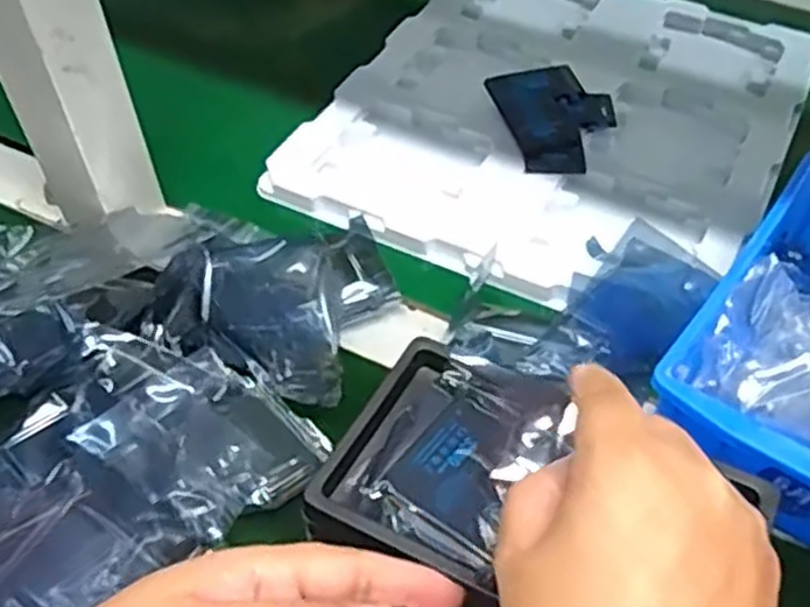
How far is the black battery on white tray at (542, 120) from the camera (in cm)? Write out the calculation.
Edge pixels: (491, 100), (612, 100)
Actual size ≈ 7.7 cm
Size in the image = 612 - 491 = 121 px
Focal length ≈ 840 px
Depth = focal length · actual size / size in the image = 840 · 7.7 / 121 = 53.5 cm
